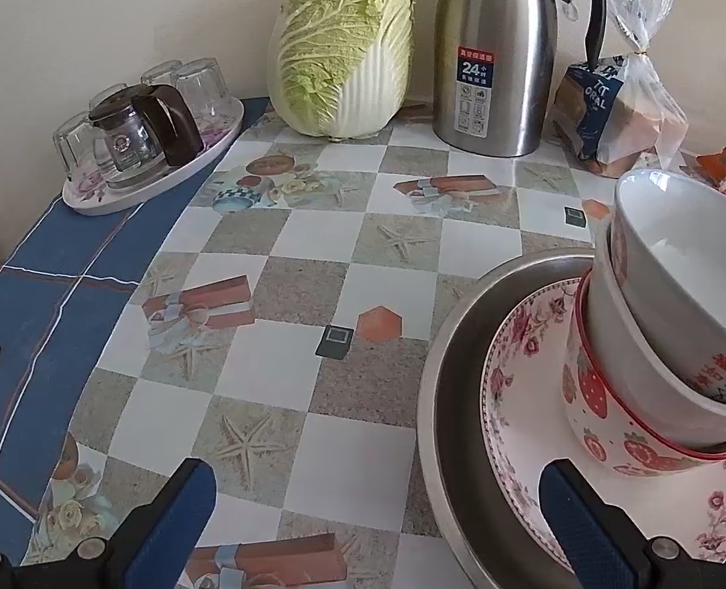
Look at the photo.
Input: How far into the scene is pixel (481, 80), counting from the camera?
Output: Depth: 34.7cm.
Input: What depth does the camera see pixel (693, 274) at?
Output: Depth: 13.5cm.
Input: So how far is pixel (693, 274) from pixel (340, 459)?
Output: Around 20.7cm.
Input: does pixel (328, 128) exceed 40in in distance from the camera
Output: no
